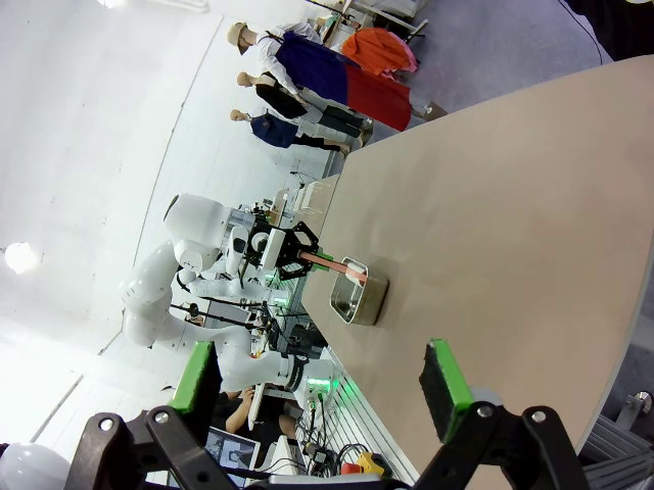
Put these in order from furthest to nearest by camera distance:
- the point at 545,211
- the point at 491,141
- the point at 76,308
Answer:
the point at 76,308, the point at 491,141, the point at 545,211

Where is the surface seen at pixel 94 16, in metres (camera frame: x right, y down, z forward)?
(-3.299, -3.288, 3.673)

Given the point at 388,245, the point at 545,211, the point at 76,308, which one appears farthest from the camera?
the point at 76,308

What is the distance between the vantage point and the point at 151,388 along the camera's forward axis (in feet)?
12.368

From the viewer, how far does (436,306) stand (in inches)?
22.44

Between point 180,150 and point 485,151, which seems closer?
point 485,151

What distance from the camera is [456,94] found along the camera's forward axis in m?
2.560

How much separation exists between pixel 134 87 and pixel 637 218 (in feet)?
17.075

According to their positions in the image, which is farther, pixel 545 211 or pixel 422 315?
pixel 422 315

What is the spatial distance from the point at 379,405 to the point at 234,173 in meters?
4.461

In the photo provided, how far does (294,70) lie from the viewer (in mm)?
2371

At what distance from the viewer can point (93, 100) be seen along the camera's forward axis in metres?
3.932

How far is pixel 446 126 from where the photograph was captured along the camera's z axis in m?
0.704

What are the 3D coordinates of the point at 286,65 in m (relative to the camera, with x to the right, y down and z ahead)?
(-0.296, -1.285, 2.338)

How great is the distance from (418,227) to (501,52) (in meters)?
2.144

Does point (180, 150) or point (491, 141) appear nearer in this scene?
point (491, 141)

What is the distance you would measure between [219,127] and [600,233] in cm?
478.9

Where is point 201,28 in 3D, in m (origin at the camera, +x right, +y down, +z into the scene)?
(-1.722, -3.010, 4.155)

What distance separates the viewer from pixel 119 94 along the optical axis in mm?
4021

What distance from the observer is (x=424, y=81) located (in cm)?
320.8

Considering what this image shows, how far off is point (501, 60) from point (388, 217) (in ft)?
6.503

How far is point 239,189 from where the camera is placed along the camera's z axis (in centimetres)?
475.6

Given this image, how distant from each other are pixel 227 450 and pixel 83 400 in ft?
9.390
